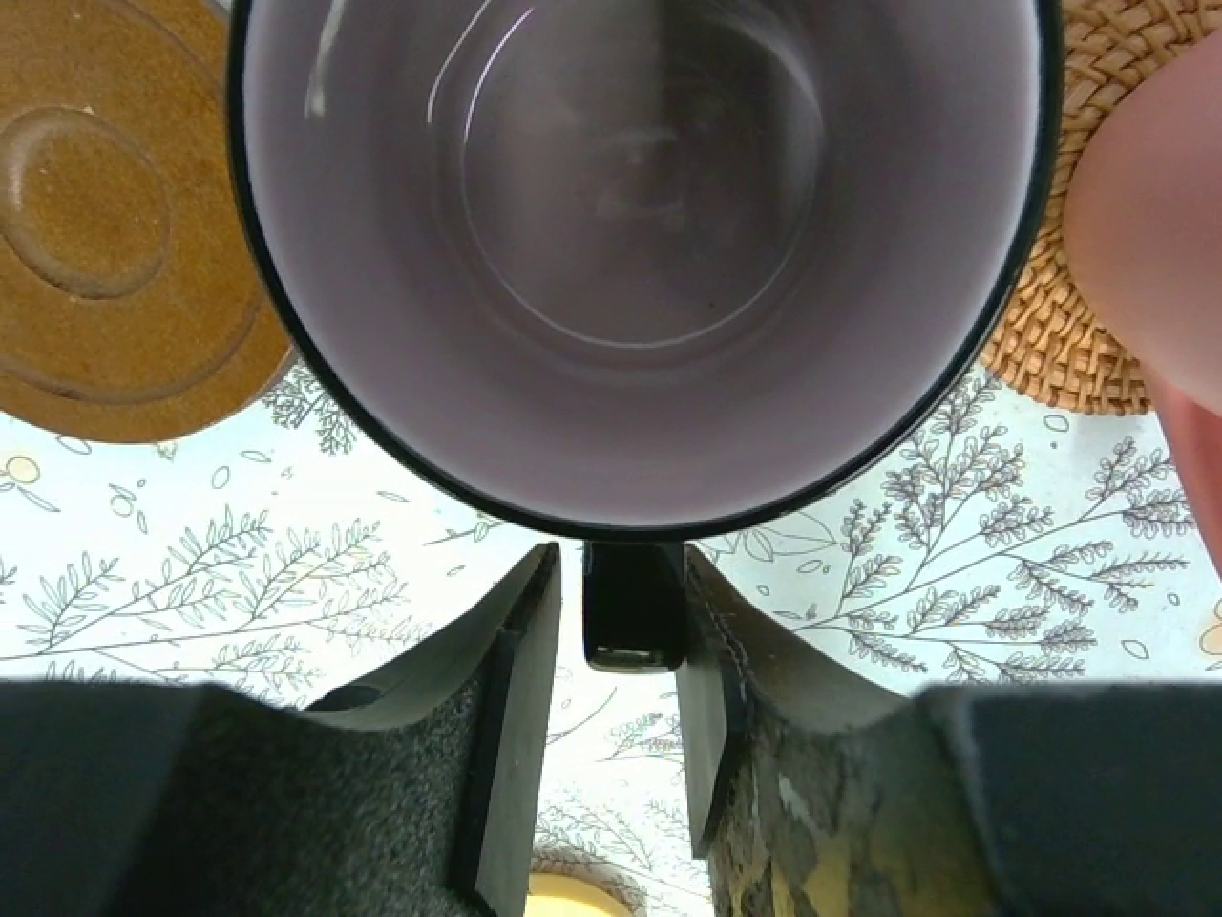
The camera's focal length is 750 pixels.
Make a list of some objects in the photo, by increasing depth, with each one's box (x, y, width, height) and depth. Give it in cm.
brown ceramic saucer: [0, 0, 292, 441]; 17.3 cm
woven wicker trivet: [981, 0, 241, 415]; 17.5 cm

